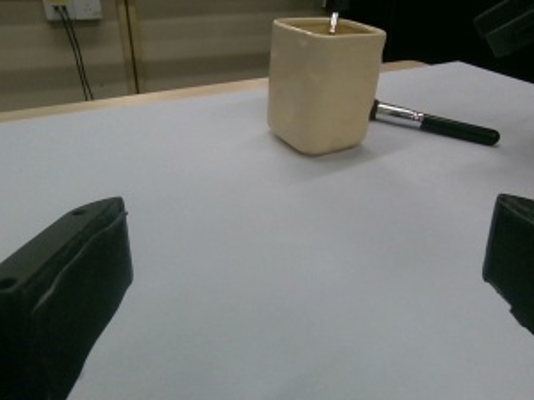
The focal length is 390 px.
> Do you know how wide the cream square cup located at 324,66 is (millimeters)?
Maybe 95 millimeters.
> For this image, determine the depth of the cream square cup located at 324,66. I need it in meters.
Close to 0.309 meters.
